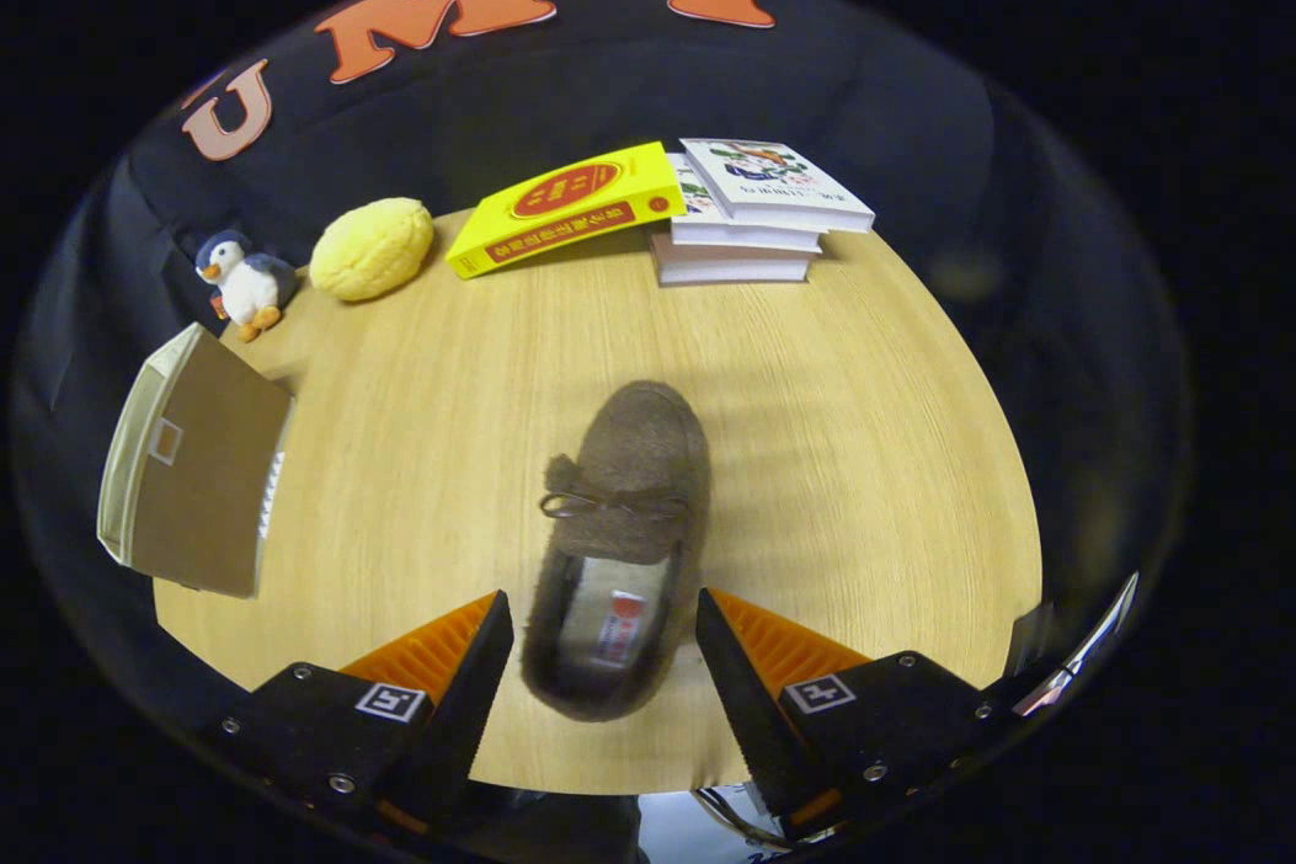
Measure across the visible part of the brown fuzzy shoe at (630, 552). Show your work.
True span ≈ 7.6 cm
Opposite edges: (548, 543), (699, 561)
Span in the image = √((699 - 548)² + (561 - 543)²) = 152 px
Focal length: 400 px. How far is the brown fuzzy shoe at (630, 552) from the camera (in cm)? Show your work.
Distance = focal length · true span / span in the image = 400 · 7.6 / 152 = 20.0 cm
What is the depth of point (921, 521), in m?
0.228
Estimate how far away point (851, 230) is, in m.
0.295
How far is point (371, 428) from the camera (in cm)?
33.7
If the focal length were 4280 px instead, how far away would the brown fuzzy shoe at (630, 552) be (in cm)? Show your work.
Distance = focal length · true span / span in the image = 4280 · 7.6 / 152 = 214.0 cm
